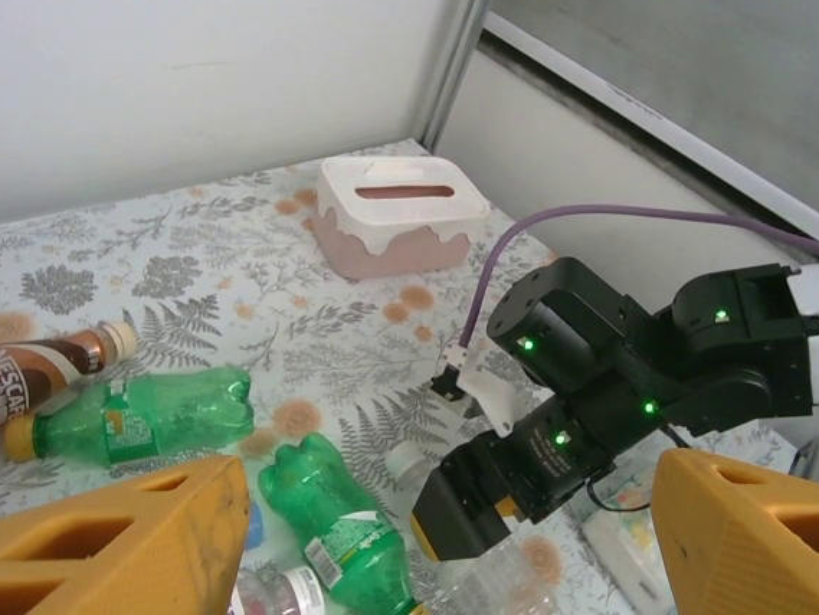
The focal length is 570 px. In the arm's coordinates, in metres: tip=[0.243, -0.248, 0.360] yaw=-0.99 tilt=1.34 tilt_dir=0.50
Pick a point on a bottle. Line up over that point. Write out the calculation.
Bottle: pixel (154, 414)
Spot straight below the gripper: below the picture
Offset right in the picture ~ -0.121 m
Offset up in the picture ~ 0.192 m
Picture right, in the arm's axes = (cos(yaw), sin(yaw)) = (cos(-0.99), sin(-0.99)) = (0.549, -0.836)
Picture up, in the arm's axes = (-sin(yaw), cos(yaw)) = (0.836, 0.549)
Move = offset right * picture right + offset up * picture up = -0.121 * (0.549, -0.836) + 0.192 * (0.836, 0.549) = (0.094, 0.207) m
New position = tip + move = (0.243, -0.248) + (0.094, 0.207) = (0.337, -0.041) m
Length of the move = sqrt(0.094**2 + 0.207**2) = 0.227 m
Lined up already (within 0.02 m)? 0.227 >= 0.02, so no
